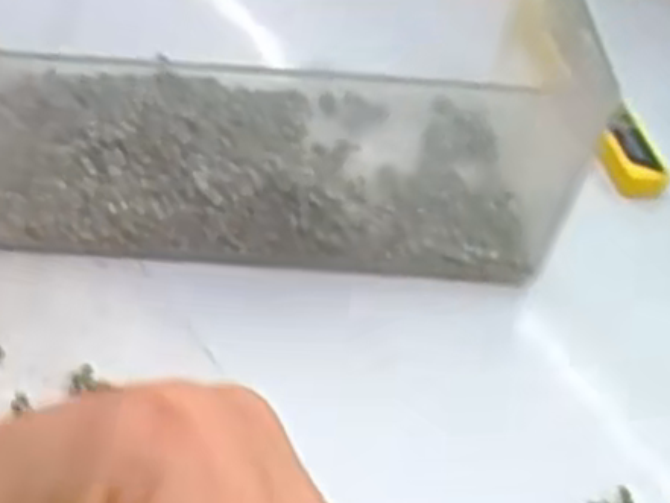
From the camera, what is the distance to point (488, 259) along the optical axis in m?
0.33

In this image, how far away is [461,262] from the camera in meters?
0.33

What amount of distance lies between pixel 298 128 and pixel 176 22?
2.15 inches

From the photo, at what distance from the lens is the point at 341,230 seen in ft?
1.05

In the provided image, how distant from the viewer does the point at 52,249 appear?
0.32 metres

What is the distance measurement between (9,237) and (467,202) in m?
0.14

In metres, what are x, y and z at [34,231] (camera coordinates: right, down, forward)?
(-0.087, -0.006, 0.314)

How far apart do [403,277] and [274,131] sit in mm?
67

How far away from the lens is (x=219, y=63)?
379 mm

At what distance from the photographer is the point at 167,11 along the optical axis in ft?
1.18

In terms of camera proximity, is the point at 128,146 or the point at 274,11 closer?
the point at 128,146

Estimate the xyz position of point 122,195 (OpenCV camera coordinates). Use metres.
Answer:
(-0.062, -0.016, 0.316)

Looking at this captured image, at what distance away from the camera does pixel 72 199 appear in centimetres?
31.4

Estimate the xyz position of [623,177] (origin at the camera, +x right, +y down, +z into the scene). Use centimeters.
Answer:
(9.2, -2.4, 37.0)

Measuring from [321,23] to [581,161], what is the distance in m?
0.10

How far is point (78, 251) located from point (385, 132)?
0.12 meters

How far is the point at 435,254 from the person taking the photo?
32.8 centimetres

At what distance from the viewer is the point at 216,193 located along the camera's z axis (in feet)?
1.01

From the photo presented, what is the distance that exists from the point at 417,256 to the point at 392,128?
68mm
